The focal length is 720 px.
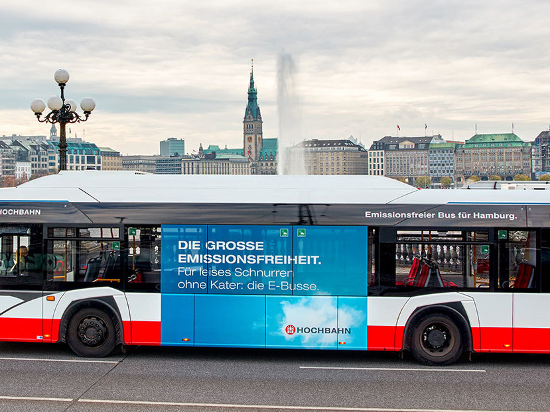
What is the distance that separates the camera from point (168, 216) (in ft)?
34.2

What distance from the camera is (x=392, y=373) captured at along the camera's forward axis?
9741 millimetres

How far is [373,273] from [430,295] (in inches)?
33.7

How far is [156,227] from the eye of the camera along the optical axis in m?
10.5

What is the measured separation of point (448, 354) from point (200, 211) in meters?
4.10

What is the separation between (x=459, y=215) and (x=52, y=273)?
19.7ft

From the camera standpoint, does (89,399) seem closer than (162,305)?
Yes

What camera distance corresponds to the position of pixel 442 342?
33.4ft

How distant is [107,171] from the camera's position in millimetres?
11491

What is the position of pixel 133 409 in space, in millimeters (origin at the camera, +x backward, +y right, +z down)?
(-8001, -1571, 2262)

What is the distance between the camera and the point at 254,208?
1034cm

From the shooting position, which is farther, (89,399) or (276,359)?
(276,359)

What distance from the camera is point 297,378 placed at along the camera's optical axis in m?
9.50

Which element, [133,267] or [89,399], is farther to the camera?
[133,267]

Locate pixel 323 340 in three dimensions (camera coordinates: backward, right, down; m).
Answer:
(-10.19, 0.69, 1.91)

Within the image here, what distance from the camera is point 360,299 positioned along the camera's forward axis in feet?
33.2

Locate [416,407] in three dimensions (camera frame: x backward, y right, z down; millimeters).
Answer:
(-8061, 1605, 2284)

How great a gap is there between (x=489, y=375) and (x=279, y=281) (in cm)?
315

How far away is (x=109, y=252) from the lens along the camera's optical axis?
34.5ft

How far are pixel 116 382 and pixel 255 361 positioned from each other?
2213 mm

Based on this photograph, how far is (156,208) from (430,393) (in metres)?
4.62
